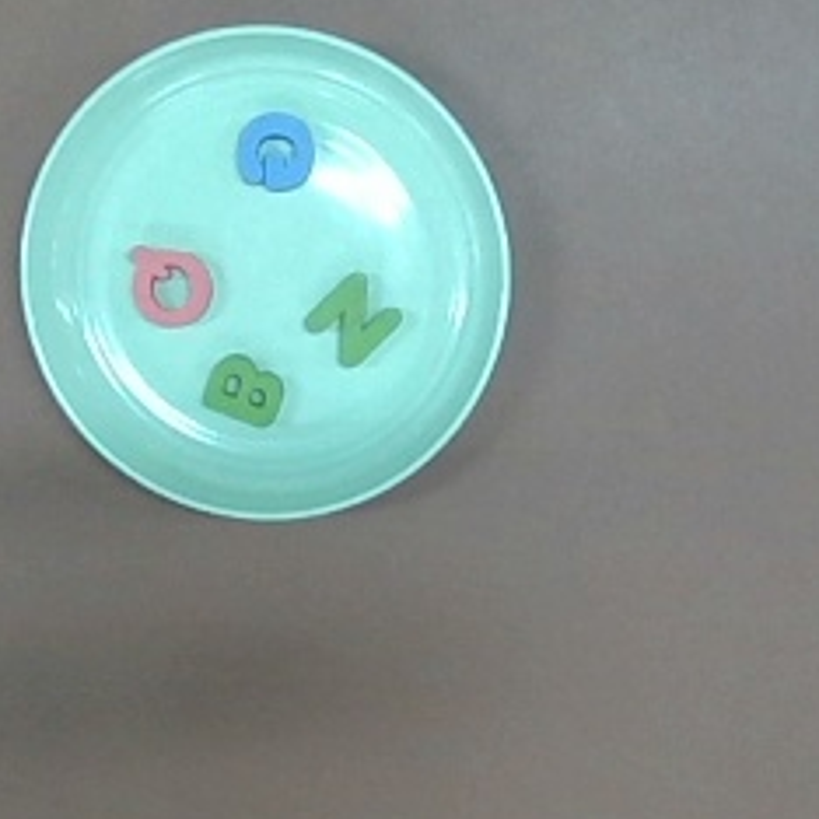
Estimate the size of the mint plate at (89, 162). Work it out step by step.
True size: about 19.9 cm
Edge pixels: (266, 26), (266, 519)
Size in the image = 519 - 26 = 493 px
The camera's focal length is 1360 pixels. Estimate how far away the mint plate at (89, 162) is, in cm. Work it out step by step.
Depth = focal length * true size / size in the image = 1360 * 19.9 / 493 = 54.9 cm
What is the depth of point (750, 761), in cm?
60.4
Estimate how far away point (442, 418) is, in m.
0.559
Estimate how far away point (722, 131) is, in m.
0.560
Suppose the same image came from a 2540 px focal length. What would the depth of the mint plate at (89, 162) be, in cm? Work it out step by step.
Depth = focal length * true size / size in the image = 2540 * 19.9 / 493 = 102.5 cm
